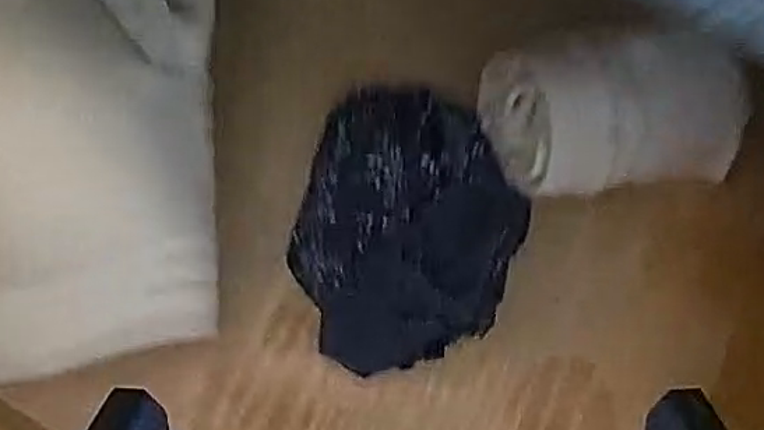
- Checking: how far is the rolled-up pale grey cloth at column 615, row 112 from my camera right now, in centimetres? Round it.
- 27 cm
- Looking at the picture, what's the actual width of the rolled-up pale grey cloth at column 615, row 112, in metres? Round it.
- 0.05 m
